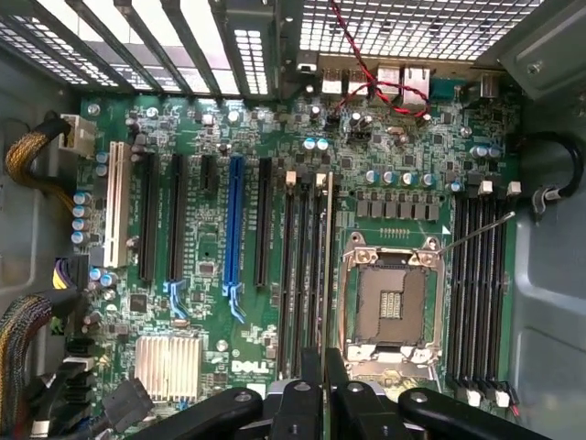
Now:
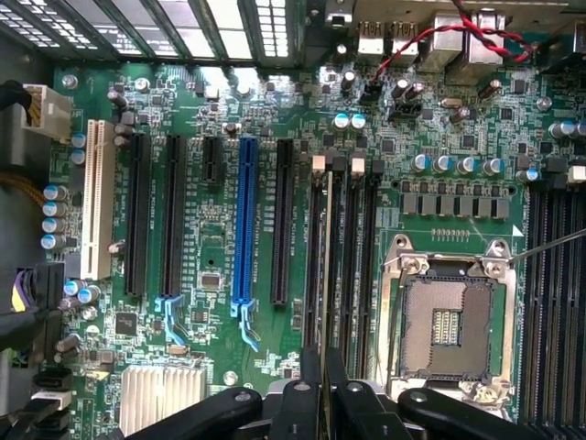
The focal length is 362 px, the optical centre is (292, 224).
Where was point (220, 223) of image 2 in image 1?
[214, 223]
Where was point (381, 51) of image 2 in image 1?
[339, 91]
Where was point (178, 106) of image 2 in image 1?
[180, 130]
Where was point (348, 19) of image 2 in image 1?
[313, 68]
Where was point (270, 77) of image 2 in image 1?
[254, 108]
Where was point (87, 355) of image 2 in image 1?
[107, 328]
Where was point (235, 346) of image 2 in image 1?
[226, 320]
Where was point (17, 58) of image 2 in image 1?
[54, 93]
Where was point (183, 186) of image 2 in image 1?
[185, 194]
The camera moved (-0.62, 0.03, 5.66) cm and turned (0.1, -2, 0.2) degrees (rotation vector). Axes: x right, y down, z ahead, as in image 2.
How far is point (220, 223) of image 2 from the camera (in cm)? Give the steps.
In image 1: (214, 223)
Lens distortion: small
Without the rotation = (214, 223) rotated by (-0.1, 2, -0.2) degrees = (227, 224)
Shift in x = 227 - 220 = 7 px, too small to triangulate
Depth: about 20.6 cm
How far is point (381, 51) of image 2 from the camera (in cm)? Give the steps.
In image 1: (339, 91)
Lens distortion: small
Without the rotation = (339, 91) rotated by (-0.1, 2, -0.2) degrees = (351, 91)
Shift in y = 91 - 51 = 40 px
Pixels from centre = 91 - 224 = -133 px
Depth = (focal length * move down - pixels from centre * move ahead) / shift = (362 * 0.03 - (-133) * 5.66) / 40 = (10.86 - (-752.78)) / 40 = 763.64 / 40 = 19.1 cm
